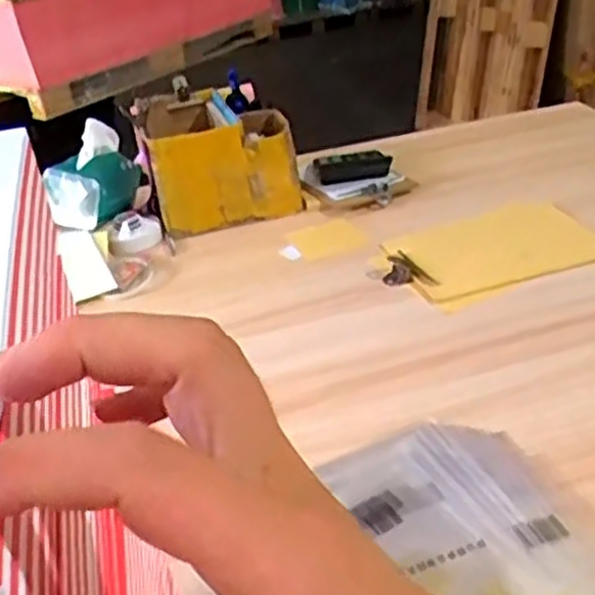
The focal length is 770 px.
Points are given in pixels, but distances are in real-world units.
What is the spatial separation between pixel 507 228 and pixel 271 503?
88.1 centimetres

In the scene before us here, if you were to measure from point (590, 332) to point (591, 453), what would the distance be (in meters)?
0.174

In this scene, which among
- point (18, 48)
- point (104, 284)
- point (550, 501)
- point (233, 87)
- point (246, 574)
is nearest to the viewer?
point (246, 574)

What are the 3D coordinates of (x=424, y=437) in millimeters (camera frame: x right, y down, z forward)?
(118, 129, 705)

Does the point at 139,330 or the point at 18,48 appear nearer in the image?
the point at 139,330

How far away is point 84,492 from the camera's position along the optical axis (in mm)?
151

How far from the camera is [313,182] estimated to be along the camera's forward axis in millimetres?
1197

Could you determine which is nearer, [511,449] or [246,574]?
[246,574]

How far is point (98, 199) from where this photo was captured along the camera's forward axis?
110.5 cm

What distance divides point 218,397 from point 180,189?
958 millimetres

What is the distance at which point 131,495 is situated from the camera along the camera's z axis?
0.499 feet

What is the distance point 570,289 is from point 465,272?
0.126 m

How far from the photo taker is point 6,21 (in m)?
2.289

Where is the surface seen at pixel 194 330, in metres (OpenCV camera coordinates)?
(-0.024, 0.008, 0.176)

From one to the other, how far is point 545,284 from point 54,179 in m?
0.699

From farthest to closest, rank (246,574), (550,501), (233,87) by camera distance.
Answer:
(233,87) → (550,501) → (246,574)

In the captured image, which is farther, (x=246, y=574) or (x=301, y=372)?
(x=301, y=372)

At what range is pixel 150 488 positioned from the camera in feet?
0.501

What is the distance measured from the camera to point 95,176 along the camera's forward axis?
1.096m

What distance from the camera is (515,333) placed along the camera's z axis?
816 millimetres

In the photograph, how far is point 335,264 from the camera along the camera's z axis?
103.3cm

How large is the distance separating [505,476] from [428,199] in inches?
21.93

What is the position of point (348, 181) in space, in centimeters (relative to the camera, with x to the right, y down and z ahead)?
(7.8, -17.9, 118.2)
